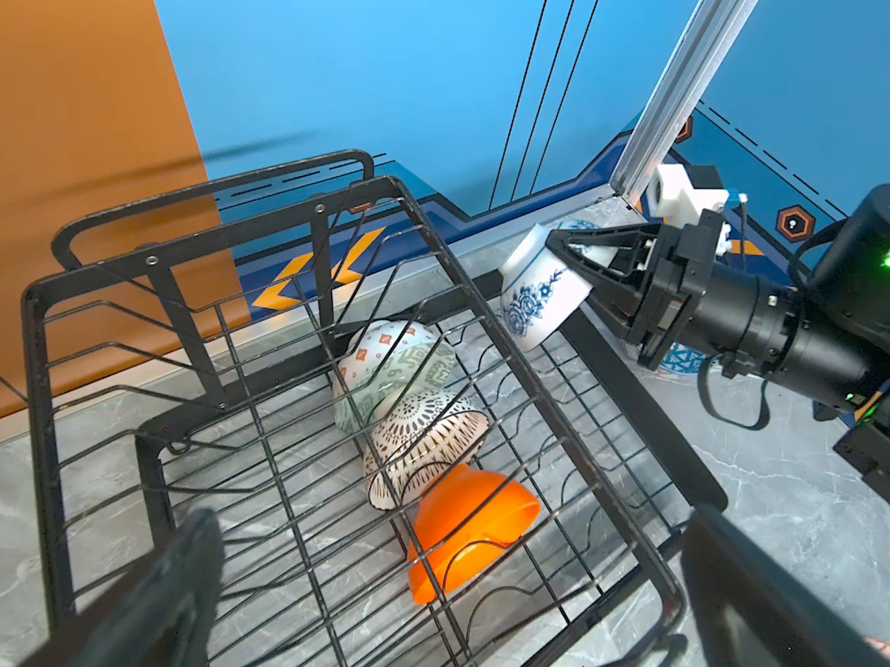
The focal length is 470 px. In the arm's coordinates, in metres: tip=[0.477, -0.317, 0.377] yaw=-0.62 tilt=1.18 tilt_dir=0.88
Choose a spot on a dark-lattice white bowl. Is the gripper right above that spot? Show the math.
Dark-lattice white bowl: at (425, 442)
Where the gripper would land: (375, 659)
Error right in the picture ~ 0.023 m
Error up in the picture ~ 0.119 m
Picture right, in the arm's axes = (cos(yaw), sin(yaw)) = (cos(-0.62), sin(-0.62)) = (0.814, -0.581)
Picture up, in the arm's axes = (-sin(yaw), cos(yaw)) = (0.581, 0.814)
Move = error right * picture right + error up * picture up = 0.023 * (0.814, -0.581) + 0.119 * (0.581, 0.814) = (0.088, 0.084) m
New position = tip + move = (0.477, -0.317) + (0.088, 0.084) = (0.565, -0.233) m
Distance to move = sqrt(0.088**2 + 0.084**2) = 0.122 m
Lined up (within 0.02 m)? 0.122 >= 0.02, so no
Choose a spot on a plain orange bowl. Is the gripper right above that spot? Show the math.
Plain orange bowl: at (470, 530)
Where the gripper would land: (375, 659)
Error right in the picture ~ 0.059 m
Error up in the picture ~ 0.067 m
Picture right, in the arm's axes = (cos(yaw), sin(yaw)) = (cos(-0.62), sin(-0.62)) = (0.814, -0.581)
Picture up, in the arm's axes = (-sin(yaw), cos(yaw)) = (0.581, 0.814)
Move = error right * picture right + error up * picture up = 0.059 * (0.814, -0.581) + 0.067 * (0.581, 0.814) = (0.087, 0.020) m
New position = tip + move = (0.477, -0.317) + (0.087, 0.020) = (0.564, -0.297) m
Distance to move = sqrt(0.087**2 + 0.020**2) = 0.089 m
Lined up (within 0.02 m)? 0.089 >= 0.02, so no
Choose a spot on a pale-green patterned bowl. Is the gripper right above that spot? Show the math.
Pale-green patterned bowl: at (396, 370)
Where the gripper would land: (375, 659)
Error right in the picture ~ -0.005 m, after correcting for the viewing angle (in raw pixels, the point is right of the landing spot)
Error up in the picture ~ 0.167 m
Picture right, in the arm's axes = (cos(yaw), sin(yaw)) = (cos(-0.62), sin(-0.62)) = (0.814, -0.581)
Picture up, in the arm's axes = (-sin(yaw), cos(yaw)) = (0.581, 0.814)
Move = error right * picture right + error up * picture up = -0.005 * (0.814, -0.581) + 0.167 * (0.581, 0.814) = (0.093, 0.139) m
New position = tip + move = (0.477, -0.317) + (0.093, 0.139) = (0.570, -0.178) m
Distance to move = sqrt(0.093**2 + 0.139**2) = 0.167 m
Lined up (within 0.02 m)? 0.167 >= 0.02, so no
